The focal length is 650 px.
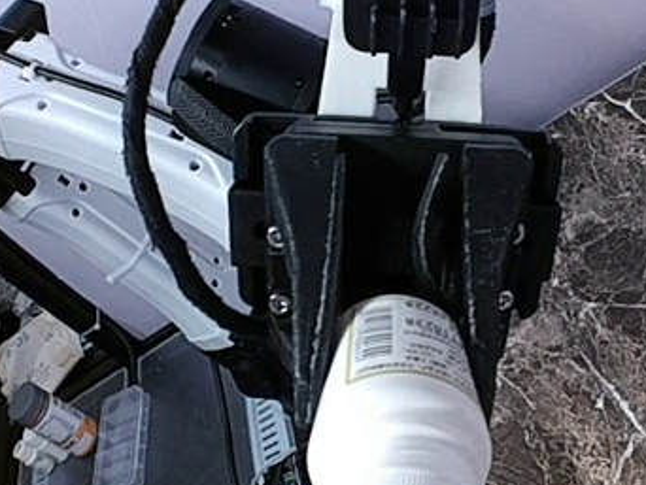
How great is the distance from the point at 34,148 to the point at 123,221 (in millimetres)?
98

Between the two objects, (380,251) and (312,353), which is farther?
(380,251)

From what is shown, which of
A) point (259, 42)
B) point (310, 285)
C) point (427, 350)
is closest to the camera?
point (427, 350)

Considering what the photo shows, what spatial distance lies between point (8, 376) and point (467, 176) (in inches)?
33.39

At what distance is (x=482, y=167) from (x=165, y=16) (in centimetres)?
9.3

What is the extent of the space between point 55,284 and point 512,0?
596 mm

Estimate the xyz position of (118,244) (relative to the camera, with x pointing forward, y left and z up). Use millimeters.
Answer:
(435, 142, -2)

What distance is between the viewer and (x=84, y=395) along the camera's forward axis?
0.813 m

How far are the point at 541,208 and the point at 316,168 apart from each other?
7.1cm

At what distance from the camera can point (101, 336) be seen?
763mm

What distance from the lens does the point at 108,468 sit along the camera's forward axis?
68.3 centimetres

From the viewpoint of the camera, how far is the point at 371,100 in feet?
0.620

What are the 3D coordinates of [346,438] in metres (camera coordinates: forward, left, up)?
(0.102, -0.003, -0.032)

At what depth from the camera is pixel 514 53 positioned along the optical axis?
648 mm

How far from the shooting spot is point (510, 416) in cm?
47.9

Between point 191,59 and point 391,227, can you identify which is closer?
point 391,227

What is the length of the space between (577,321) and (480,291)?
40.1cm

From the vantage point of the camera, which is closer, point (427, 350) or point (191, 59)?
point (427, 350)

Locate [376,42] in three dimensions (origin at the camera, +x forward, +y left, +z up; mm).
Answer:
(161, -13, 52)

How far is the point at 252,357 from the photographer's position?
49.3cm

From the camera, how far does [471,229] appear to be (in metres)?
0.149

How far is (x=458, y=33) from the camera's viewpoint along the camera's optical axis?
0.513ft

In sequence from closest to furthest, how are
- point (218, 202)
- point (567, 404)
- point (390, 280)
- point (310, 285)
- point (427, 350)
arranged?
point (427, 350) < point (310, 285) < point (390, 280) < point (218, 202) < point (567, 404)
